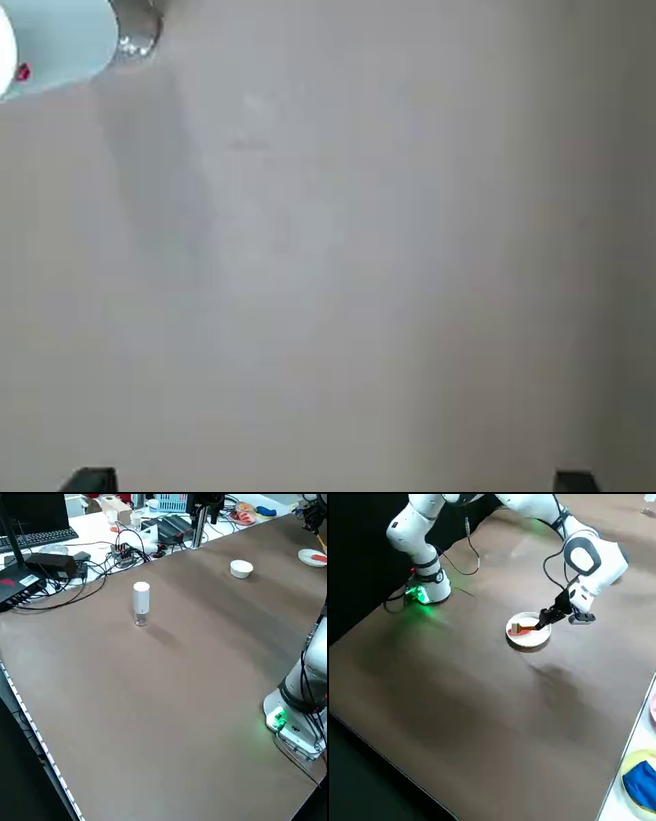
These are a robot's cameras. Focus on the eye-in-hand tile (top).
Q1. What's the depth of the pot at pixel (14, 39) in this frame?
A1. 0.340 m

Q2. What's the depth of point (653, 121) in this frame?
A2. 0.477 m

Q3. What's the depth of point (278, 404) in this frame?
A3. 0.591 m

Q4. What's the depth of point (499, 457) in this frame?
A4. 0.578 m

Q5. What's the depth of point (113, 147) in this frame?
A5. 0.539 m

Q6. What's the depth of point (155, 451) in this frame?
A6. 0.622 m

